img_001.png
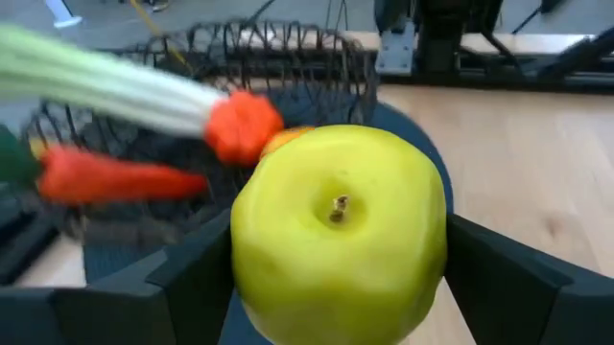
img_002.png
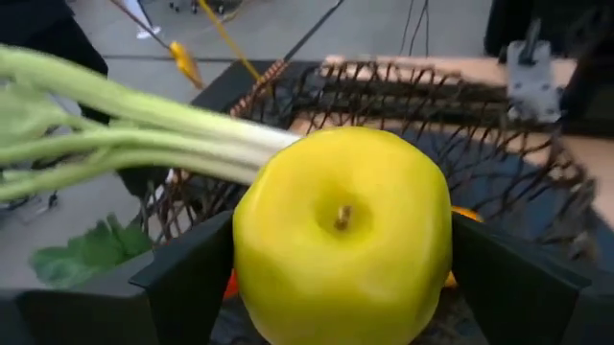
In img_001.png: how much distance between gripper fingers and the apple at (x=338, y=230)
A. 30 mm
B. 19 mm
A
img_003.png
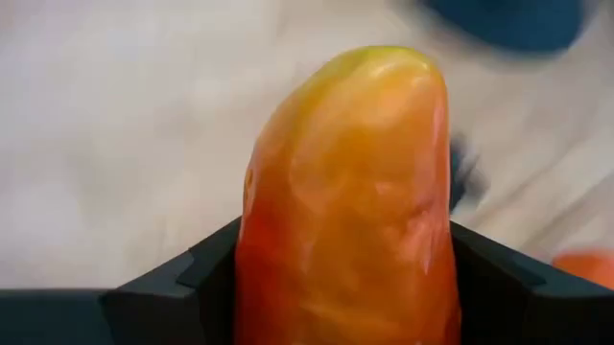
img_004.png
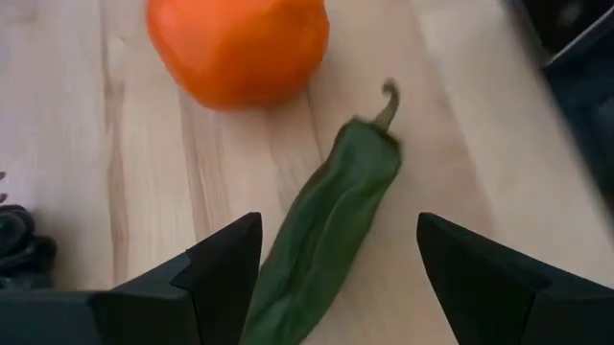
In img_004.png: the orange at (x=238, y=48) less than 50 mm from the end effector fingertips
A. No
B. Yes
A
